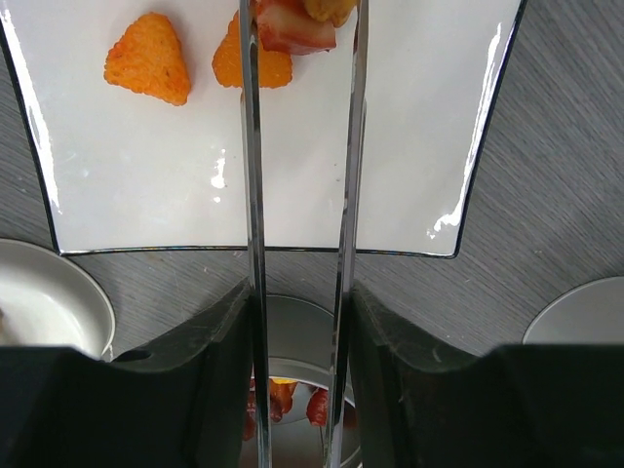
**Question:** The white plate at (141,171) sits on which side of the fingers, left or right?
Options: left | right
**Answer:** left

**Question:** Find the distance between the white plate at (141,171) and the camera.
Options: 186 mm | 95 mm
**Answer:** 186 mm

